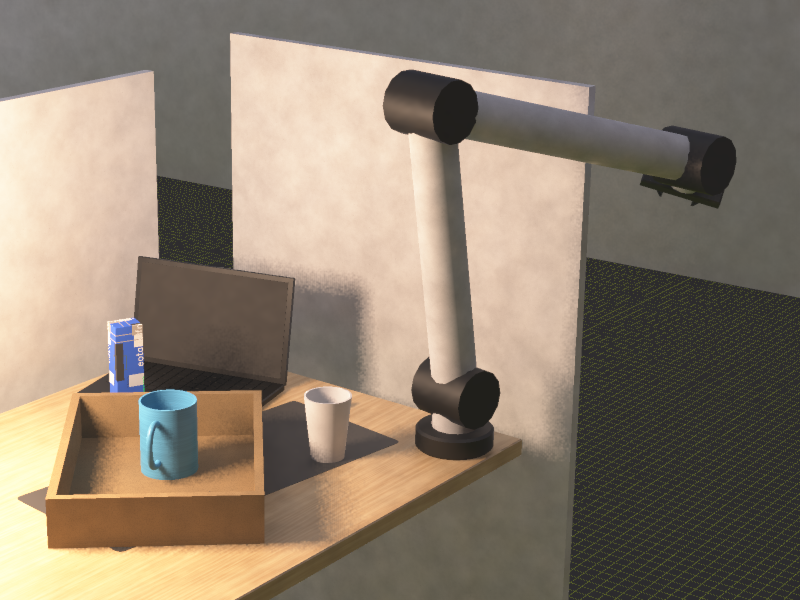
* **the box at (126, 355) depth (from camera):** 9 feet
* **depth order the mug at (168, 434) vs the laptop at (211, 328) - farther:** The laptop
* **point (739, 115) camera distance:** 19 feet
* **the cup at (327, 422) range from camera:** 9 feet
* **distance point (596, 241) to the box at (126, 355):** 12 feet
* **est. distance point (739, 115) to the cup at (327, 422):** 11 feet
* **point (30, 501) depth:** 8 feet
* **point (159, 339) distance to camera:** 10 feet
